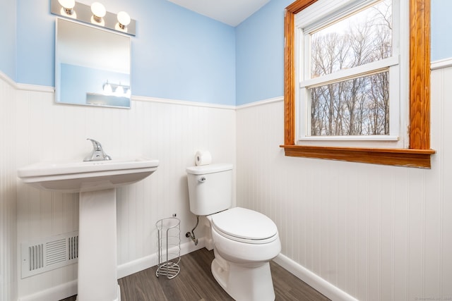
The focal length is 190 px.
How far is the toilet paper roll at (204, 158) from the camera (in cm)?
174.1
